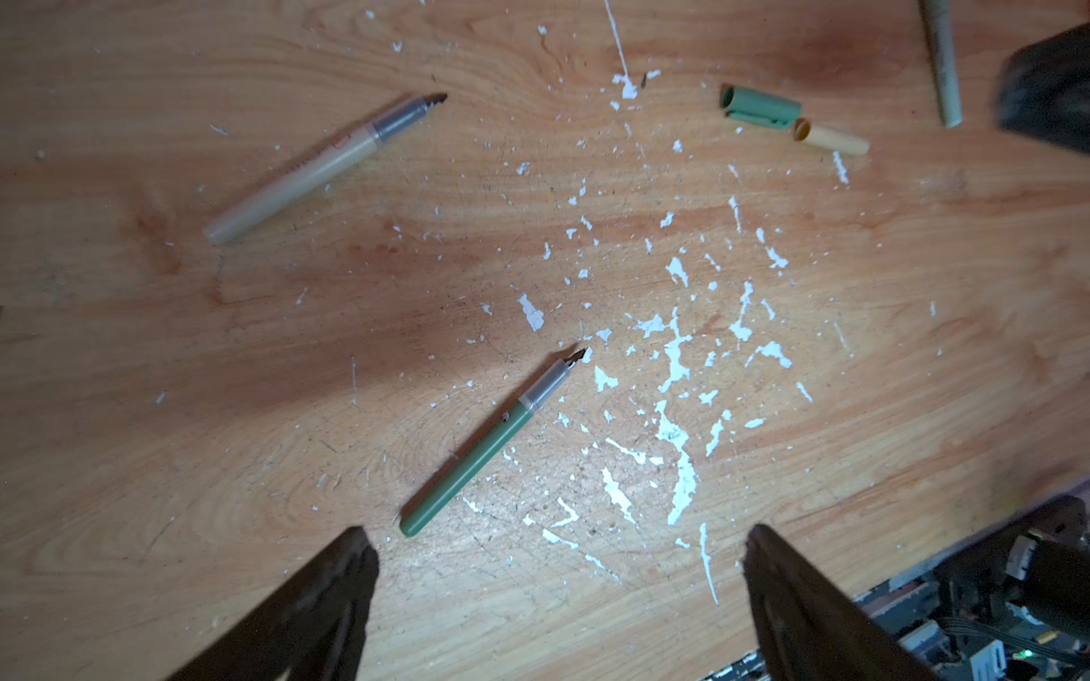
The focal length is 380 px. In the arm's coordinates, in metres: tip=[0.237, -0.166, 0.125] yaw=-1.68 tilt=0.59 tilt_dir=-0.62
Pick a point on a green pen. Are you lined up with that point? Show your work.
Green pen: pixel (485, 449)
Going straight down, the gripper lands at: (488, 443)
Error right in the picture: about -0.001 m
Error up in the picture: about -0.002 m
Picture right, in the arm's axes = (cos(yaw), sin(yaw)) = (cos(-1.68), sin(-1.68)) = (-0.109, -0.994)
Picture up, in the arm's axes = (-sin(yaw), cos(yaw)) = (0.994, -0.109)
Move = error right * picture right + error up * picture up = -0.001 * (-0.109, -0.994) + (-0.002) * (0.994, -0.109) = (-0.002, 0.001) m
New position = tip + move = (0.237, -0.166) + (-0.002, 0.001) = (0.235, -0.165) m
Distance to move = sqrt((-0.002)^2 + 0.001^2) = 0.002 m
Lined up (within 0.02 m)? 0.002 < 0.02, so yes
